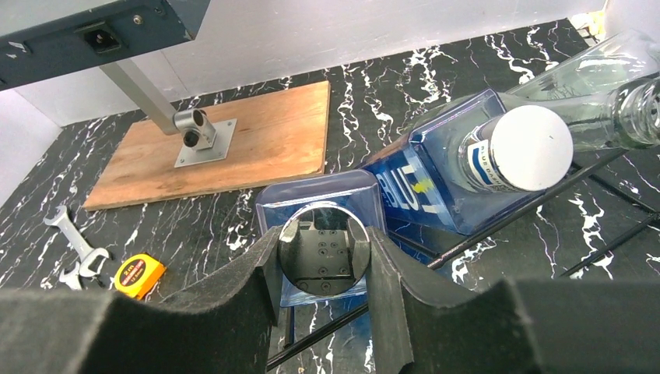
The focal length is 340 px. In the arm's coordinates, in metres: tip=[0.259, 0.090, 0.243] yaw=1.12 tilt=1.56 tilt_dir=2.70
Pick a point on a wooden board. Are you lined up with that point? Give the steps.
Wooden board: pixel (278, 140)
Spot straight below the gripper: (387, 356)
Gap right in the image ~ -0.138 m
Gap up in the image ~ 0.332 m
Image right, in the arm's axes = (cos(yaw), sin(yaw)) = (cos(1.12), sin(1.12)) = (0.436, 0.900)
Image up, in the arm's axes = (-sin(yaw), cos(yaw)) = (-0.900, 0.436)
Move = gap right * image right + gap up * image up = -0.138 * (0.436, 0.900) + 0.332 * (-0.900, 0.436) = (-0.359, 0.021) m
Target = tip + move = (0.259, 0.090) + (-0.359, 0.021) = (-0.100, 0.111) m
Distance to move = sqrt((-0.359)**2 + 0.021**2) = 0.360 m
Lined up (within 0.02 m)? 0.360 >= 0.02, so no
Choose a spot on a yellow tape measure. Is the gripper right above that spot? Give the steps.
Yellow tape measure: pixel (141, 270)
Spot straight below the gripper: (387, 356)
Gap right in the image ~ -0.314 m
Gap up in the image ~ 0.123 m
Image right, in the arm's axes = (cos(yaw), sin(yaw)) = (cos(1.12), sin(1.12)) = (0.436, 0.900)
Image up, in the arm's axes = (-sin(yaw), cos(yaw)) = (-0.900, 0.436)
Move = gap right * image right + gap up * image up = -0.314 * (0.436, 0.900) + 0.123 * (-0.900, 0.436) = (-0.248, -0.229) m
Target = tip + move = (0.259, 0.090) + (-0.248, -0.229) = (0.011, -0.139) m
Distance to move = sqrt((-0.248)**2 + (-0.229)**2) = 0.338 m
Lined up (within 0.02 m)? 0.338 >= 0.02, so no
